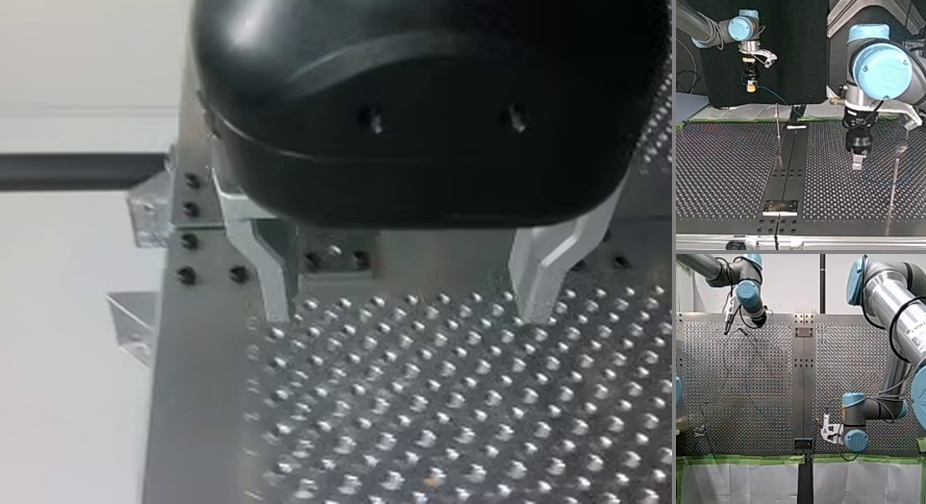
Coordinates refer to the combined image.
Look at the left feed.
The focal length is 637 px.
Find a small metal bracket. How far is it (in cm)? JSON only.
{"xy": [154, 206], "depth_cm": 44.1}
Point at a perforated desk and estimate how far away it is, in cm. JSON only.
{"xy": [540, 419], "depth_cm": 32.7}
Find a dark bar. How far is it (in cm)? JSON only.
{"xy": [36, 168], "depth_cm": 47.8}
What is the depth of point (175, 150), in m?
0.459
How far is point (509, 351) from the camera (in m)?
0.356
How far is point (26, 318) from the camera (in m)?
0.376
